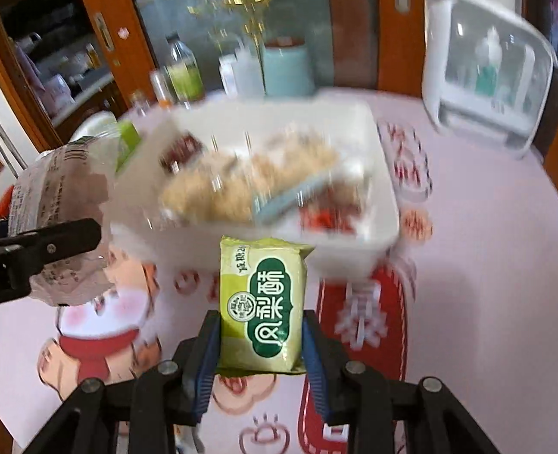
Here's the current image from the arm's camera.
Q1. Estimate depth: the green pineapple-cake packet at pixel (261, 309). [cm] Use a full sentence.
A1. The camera sees the green pineapple-cake packet at pixel (261, 309) at a depth of 10.9cm.

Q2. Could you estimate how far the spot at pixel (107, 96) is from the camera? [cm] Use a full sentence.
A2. The spot at pixel (107, 96) lies at roughly 123.9cm from the camera.

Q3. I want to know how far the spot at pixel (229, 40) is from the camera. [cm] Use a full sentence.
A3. The spot at pixel (229, 40) is at a depth of 54.9cm.

